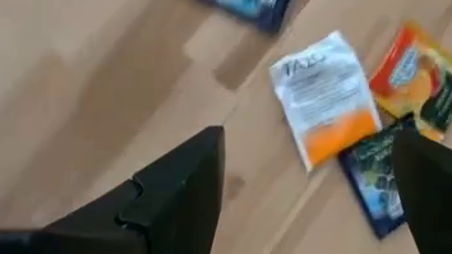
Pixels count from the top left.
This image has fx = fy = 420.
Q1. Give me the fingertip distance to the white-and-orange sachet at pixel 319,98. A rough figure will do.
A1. That's about 17cm.

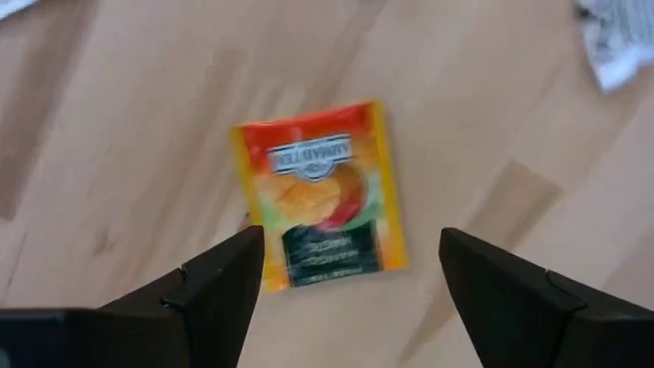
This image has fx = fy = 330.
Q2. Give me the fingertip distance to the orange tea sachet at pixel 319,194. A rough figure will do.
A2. That's about 4cm.

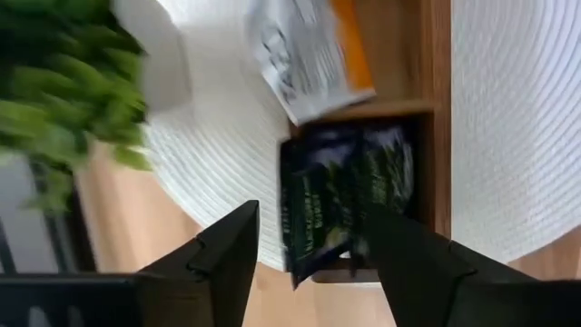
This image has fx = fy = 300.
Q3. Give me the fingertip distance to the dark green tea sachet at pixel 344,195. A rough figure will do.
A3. That's about 4cm.

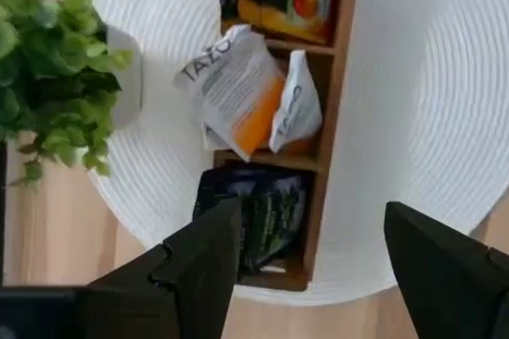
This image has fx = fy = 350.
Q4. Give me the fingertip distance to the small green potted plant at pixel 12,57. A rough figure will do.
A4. That's about 14cm.

